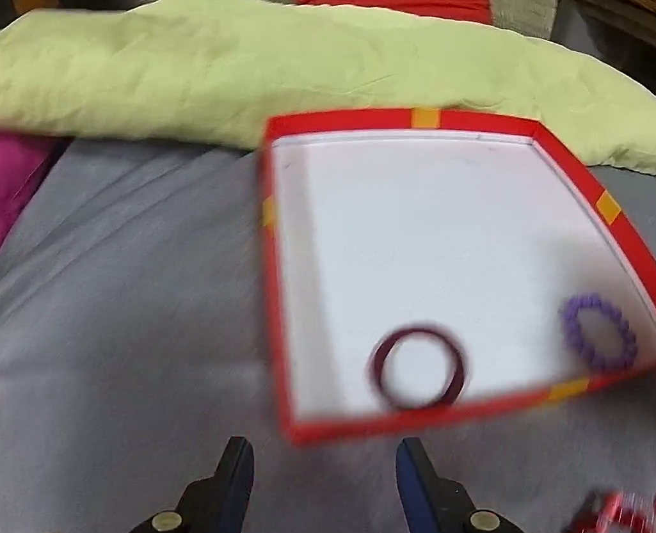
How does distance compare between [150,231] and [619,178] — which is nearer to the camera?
[150,231]

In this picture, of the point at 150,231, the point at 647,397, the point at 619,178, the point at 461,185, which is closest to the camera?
the point at 647,397

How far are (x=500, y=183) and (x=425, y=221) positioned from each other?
3.64 inches

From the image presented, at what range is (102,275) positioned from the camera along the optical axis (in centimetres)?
24.3

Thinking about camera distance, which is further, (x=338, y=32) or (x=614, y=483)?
(x=338, y=32)

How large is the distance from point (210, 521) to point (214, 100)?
299mm

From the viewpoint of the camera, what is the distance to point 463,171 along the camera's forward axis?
1.023 feet

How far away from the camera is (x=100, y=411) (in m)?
0.18

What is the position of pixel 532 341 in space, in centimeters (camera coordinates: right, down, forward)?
(11.9, 3.9, 20.3)

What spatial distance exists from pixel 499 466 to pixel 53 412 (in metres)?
0.25

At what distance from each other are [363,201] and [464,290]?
100 mm

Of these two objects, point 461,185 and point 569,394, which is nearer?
point 569,394

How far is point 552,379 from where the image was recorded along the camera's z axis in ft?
0.61

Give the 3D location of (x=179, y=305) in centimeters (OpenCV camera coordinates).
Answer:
(-9.0, 2.1, 22.7)

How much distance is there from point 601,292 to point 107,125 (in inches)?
15.96

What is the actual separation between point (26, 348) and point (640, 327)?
1.379 feet

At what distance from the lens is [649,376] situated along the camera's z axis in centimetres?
18.7

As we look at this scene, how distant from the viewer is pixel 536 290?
227 millimetres

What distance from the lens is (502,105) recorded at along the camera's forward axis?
353mm

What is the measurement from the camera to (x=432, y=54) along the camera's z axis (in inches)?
13.38

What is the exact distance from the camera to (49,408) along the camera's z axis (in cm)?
17.7

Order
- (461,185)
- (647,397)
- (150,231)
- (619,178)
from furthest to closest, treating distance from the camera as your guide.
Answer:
(619,178)
(461,185)
(150,231)
(647,397)

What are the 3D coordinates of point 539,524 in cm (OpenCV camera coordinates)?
(10.3, 11.6, 13.6)
